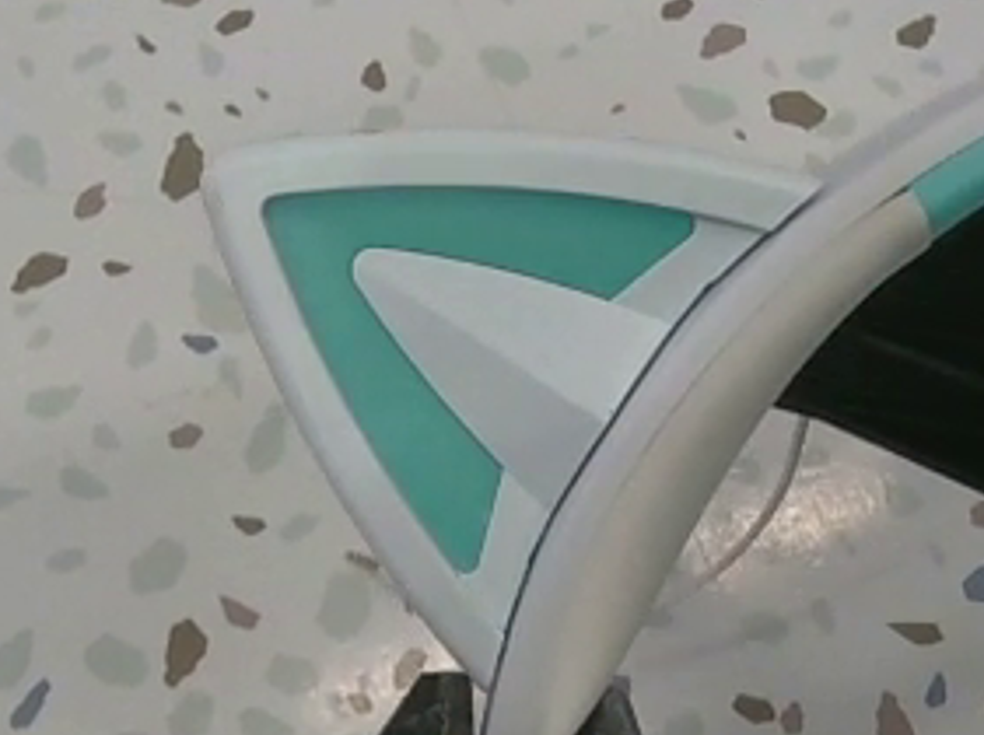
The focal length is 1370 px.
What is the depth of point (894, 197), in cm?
11.1
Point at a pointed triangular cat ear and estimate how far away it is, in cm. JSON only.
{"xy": [456, 295], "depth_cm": 11.7}
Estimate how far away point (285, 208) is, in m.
0.12
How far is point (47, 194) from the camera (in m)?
0.45
